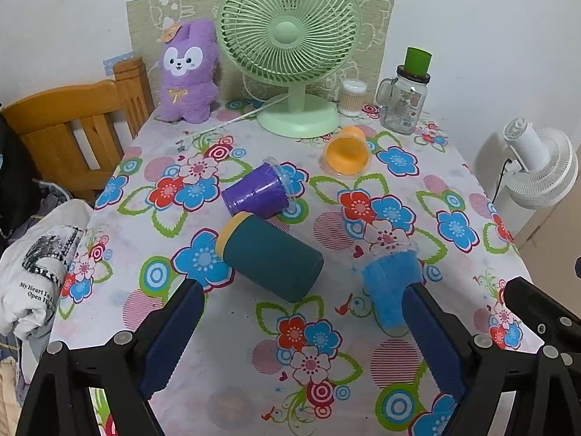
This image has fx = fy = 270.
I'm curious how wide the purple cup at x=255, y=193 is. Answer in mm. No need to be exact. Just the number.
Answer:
75
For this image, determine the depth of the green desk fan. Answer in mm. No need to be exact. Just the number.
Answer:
344
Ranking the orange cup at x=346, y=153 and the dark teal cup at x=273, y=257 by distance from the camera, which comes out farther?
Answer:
orange cup
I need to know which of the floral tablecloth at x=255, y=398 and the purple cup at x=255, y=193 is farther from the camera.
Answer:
purple cup
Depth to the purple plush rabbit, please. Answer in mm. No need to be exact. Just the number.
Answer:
463
